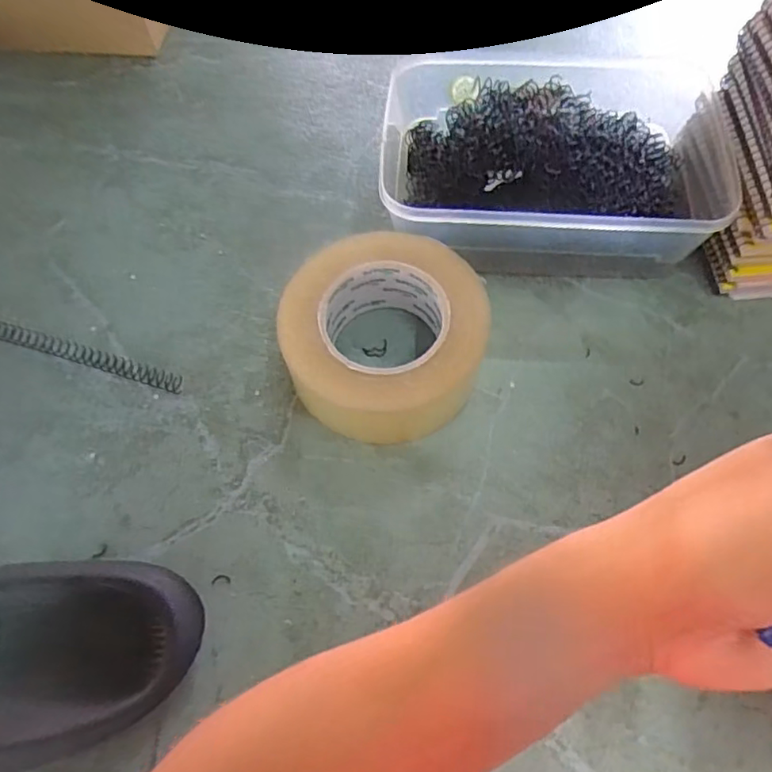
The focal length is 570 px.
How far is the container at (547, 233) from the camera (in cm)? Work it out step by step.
Endpoints: (377, 168), (739, 172)
Physical size ≈ 27.0 cm
Size in pixels = sqrt((739 - 377)^2 + (172 - 168)^2) = 362 px
Distance from the camera = focal length * physical size / size in pixels = 570 * 27.0 / 362 = 42.5 cm
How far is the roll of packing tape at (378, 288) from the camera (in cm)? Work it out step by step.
Endpoints: (275, 335), (489, 335)
Physical size ≈ 14.1 cm
Size in pixels = 489 - 275 = 214 px
Distance from the camera = focal length * physical size / size in pixels = 570 * 14.1 / 214 = 37.6 cm
